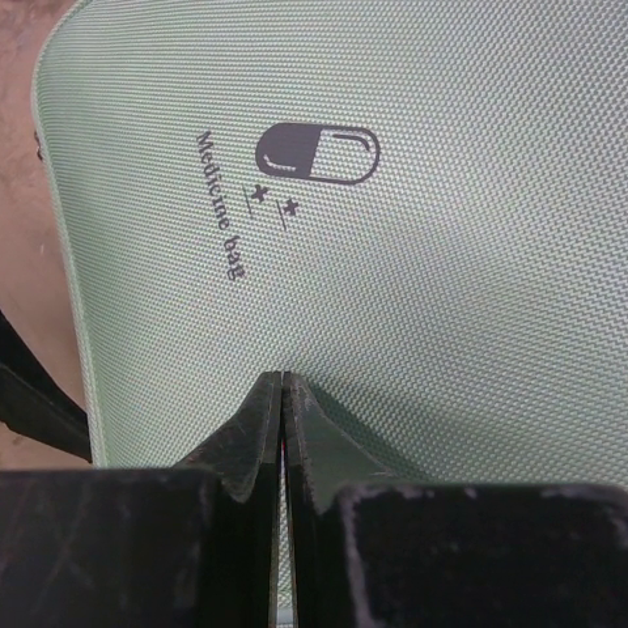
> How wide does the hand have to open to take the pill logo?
1.7 centimeters
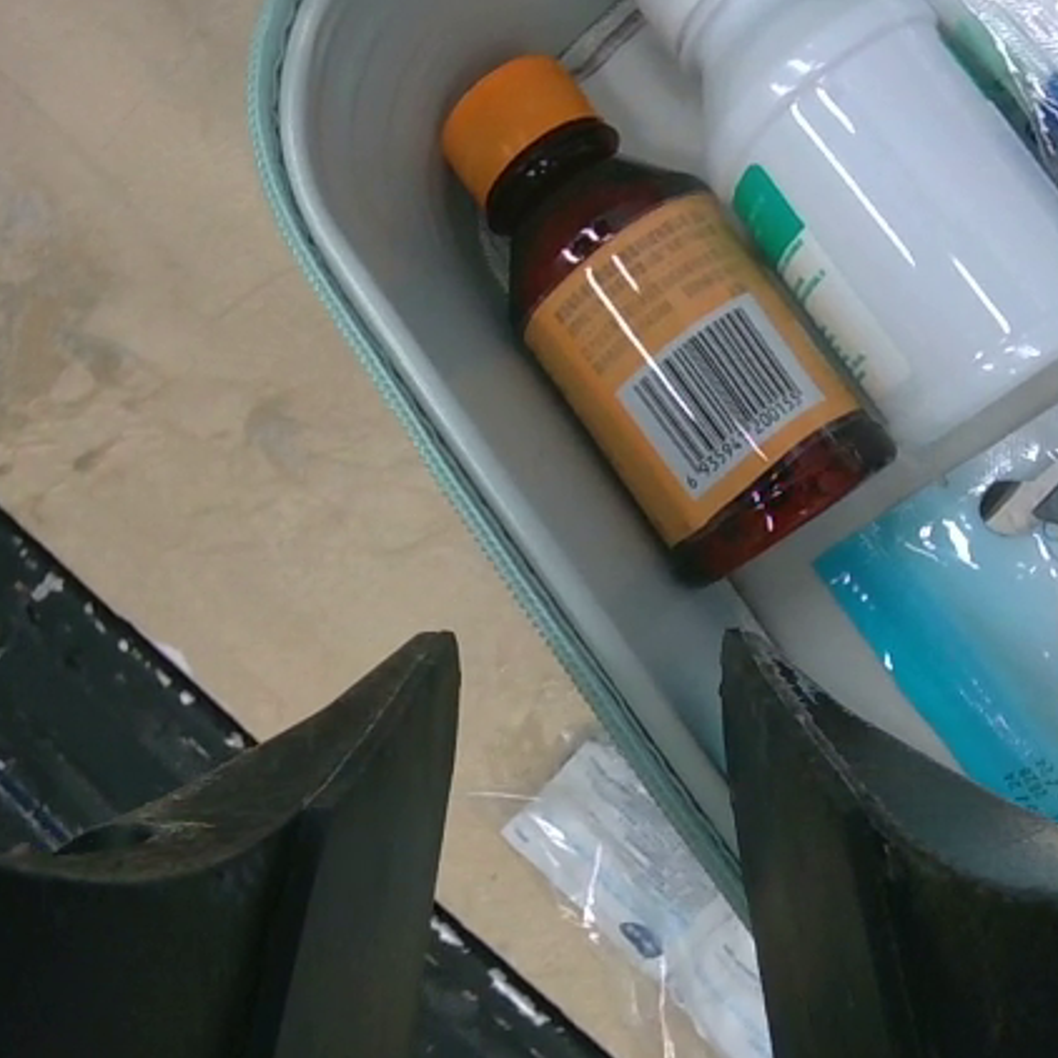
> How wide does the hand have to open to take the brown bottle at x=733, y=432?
3.8 centimeters
